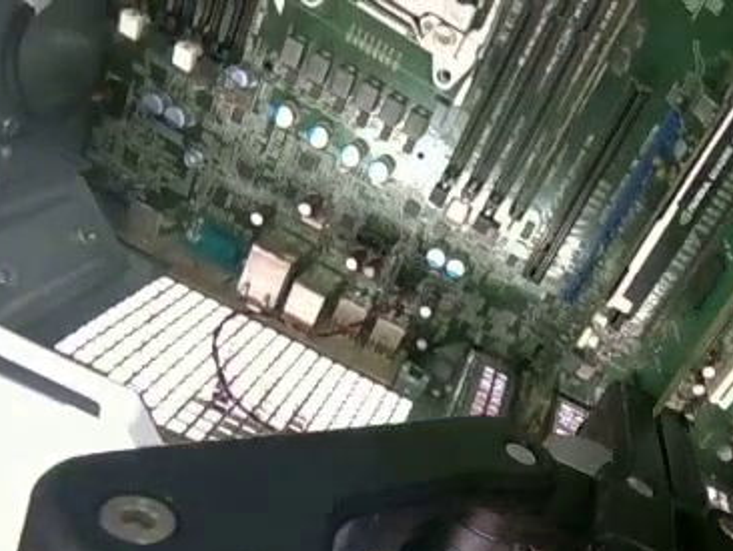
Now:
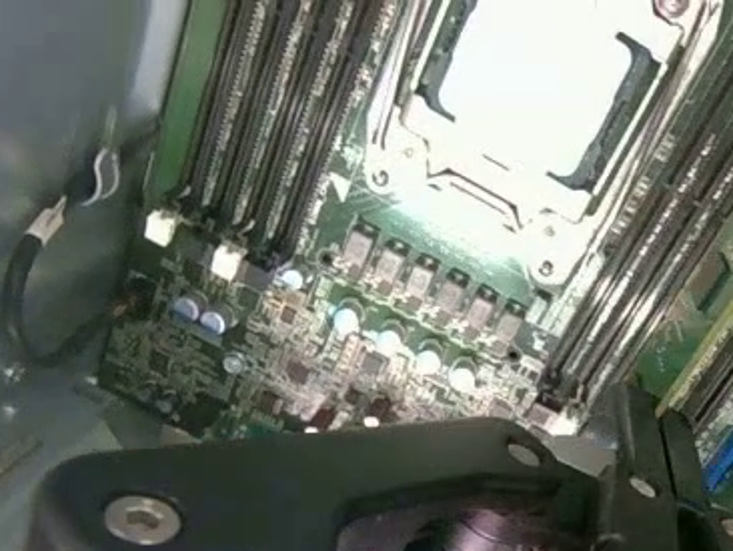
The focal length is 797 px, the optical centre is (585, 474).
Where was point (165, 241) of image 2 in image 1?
[135, 35]
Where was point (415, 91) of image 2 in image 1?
out of view
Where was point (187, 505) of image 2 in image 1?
on the gripper
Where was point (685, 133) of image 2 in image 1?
out of view
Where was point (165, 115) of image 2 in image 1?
out of view
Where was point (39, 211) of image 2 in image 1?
out of view
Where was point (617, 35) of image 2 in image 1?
out of view
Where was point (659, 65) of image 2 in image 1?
out of view
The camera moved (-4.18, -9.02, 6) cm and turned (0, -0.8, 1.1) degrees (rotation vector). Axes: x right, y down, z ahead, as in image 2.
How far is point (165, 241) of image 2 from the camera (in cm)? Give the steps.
Same point in image 1: (135, 35)
Lens distortion: too large to triangulate
Depth by eye ~ 23.1 cm
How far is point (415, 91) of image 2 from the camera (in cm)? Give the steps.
Same point in image 1: out of view, so can't triangulate
Depth by eye ~ 22.0 cm
